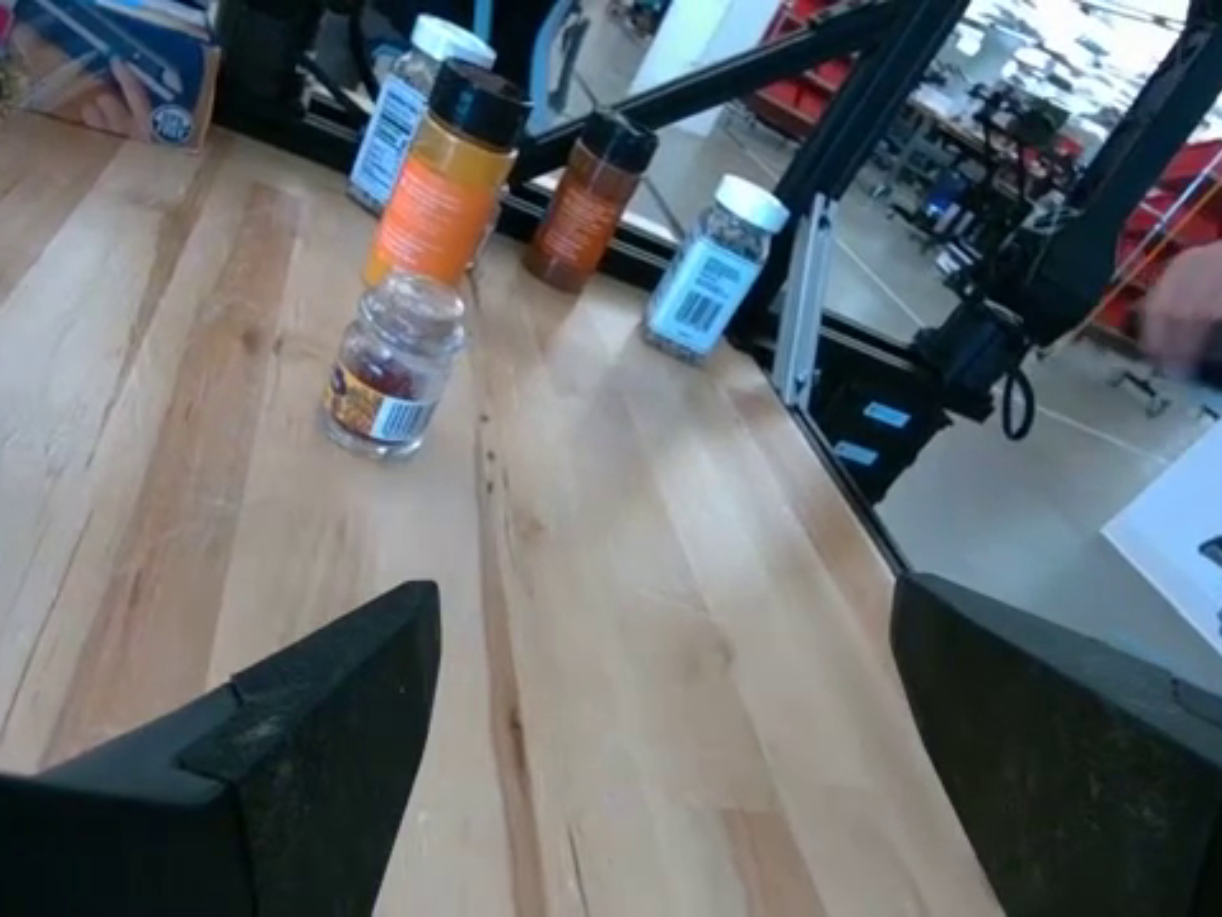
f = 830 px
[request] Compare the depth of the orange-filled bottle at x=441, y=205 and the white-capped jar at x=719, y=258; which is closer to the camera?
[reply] orange-filled bottle
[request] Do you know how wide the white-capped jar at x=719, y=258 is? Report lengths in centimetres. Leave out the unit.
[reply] 4.5
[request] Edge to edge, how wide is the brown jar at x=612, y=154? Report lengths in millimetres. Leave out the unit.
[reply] 41
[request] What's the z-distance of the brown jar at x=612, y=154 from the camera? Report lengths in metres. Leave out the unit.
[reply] 0.480
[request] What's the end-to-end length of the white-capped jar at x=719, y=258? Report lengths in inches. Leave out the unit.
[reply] 4.3
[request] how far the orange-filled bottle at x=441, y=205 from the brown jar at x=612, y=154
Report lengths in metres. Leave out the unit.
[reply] 0.143
